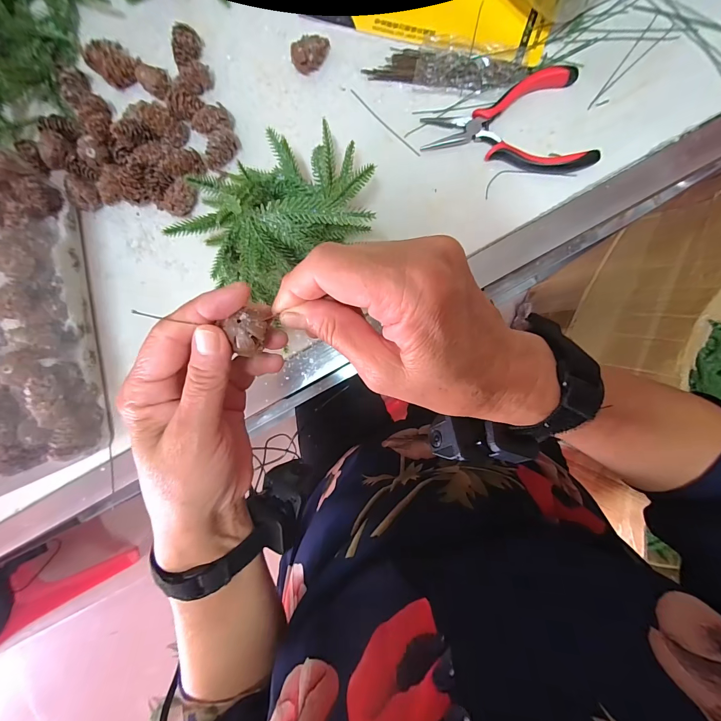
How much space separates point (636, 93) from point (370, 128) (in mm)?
221

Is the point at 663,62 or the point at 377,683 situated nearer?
the point at 377,683

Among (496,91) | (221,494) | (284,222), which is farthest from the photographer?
(496,91)

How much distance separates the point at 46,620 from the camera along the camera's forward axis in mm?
1095

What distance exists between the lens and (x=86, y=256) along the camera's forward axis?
1.071ft

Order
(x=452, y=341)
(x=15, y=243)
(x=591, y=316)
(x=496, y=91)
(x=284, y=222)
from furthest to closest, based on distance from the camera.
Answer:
(x=591, y=316) > (x=496, y=91) > (x=15, y=243) > (x=284, y=222) > (x=452, y=341)

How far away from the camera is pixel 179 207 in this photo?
0.303m

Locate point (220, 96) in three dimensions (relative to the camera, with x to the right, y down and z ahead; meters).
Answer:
(-0.132, -0.247, 0.318)

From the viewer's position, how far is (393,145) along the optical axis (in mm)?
301

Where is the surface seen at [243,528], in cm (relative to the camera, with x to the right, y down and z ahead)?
(-7.5, 10.8, 21.7)

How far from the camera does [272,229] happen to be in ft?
0.749

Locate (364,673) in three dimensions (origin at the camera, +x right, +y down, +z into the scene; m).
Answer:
(0.002, 0.174, 0.189)

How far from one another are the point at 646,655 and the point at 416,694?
11.5 cm

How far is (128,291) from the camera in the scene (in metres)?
0.326

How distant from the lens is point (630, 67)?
11.11 inches

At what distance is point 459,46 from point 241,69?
0.652 ft

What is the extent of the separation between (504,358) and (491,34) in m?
0.312

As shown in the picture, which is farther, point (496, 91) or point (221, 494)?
point (496, 91)

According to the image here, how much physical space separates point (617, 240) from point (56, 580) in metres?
1.582

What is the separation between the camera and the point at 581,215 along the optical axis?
0.939ft

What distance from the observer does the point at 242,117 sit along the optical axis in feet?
1.033

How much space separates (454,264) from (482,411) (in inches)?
2.87

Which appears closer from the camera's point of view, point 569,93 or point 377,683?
point 377,683
